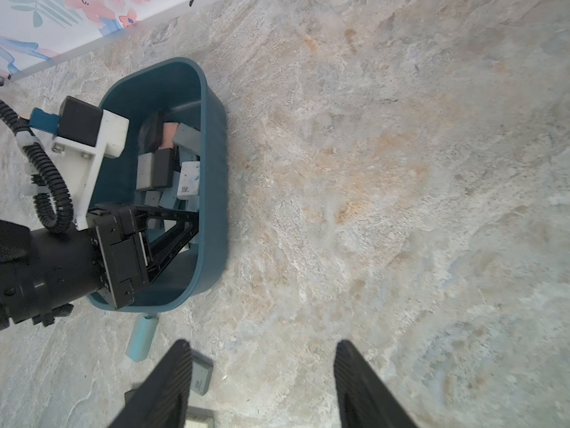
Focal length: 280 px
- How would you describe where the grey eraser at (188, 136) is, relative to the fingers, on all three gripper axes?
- Left: 94 mm, up: 0 mm and forward: 263 mm.
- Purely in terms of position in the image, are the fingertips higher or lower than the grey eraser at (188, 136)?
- Lower.
